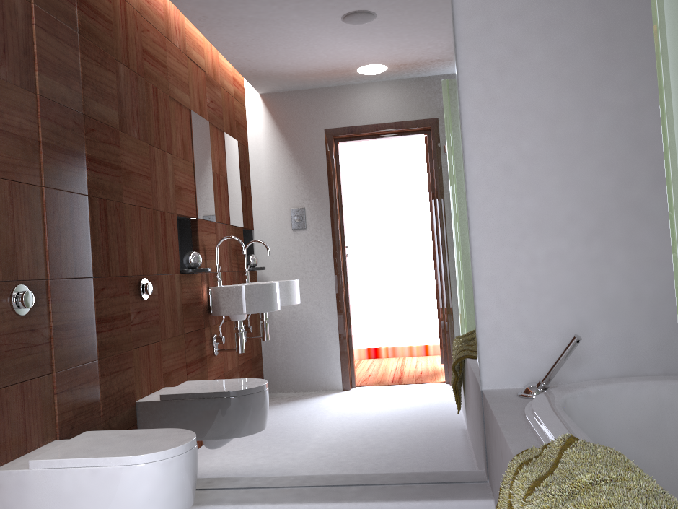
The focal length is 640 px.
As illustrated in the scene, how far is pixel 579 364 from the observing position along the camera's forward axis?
226cm

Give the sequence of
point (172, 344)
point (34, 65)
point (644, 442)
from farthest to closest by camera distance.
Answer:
point (172, 344), point (34, 65), point (644, 442)

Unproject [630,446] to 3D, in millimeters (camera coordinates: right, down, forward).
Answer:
(928, 610, 2037)

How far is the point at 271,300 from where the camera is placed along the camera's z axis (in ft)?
7.81

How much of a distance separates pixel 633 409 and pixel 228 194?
1586 millimetres

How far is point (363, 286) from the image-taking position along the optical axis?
2.34m

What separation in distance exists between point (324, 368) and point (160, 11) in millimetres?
1494

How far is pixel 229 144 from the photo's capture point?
7.91 ft

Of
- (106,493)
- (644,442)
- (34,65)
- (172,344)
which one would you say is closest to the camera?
(106,493)

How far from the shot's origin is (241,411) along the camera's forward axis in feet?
7.84

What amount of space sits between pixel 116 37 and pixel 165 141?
0.46 metres

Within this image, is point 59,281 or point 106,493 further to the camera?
point 59,281

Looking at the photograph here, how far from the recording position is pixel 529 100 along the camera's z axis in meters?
2.29

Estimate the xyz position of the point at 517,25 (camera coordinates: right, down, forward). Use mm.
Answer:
(643, -823, 2301)

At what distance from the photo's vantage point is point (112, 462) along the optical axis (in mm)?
1798

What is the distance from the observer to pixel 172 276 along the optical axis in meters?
2.43

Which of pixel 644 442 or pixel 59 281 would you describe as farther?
pixel 59 281

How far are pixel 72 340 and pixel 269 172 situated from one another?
0.93m

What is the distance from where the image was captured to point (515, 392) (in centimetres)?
222

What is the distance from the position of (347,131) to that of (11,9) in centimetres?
118

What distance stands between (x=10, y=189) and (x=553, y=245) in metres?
1.82

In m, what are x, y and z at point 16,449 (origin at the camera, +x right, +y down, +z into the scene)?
(-0.99, 0.59, 1.95)

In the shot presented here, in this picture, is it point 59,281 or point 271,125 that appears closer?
point 59,281
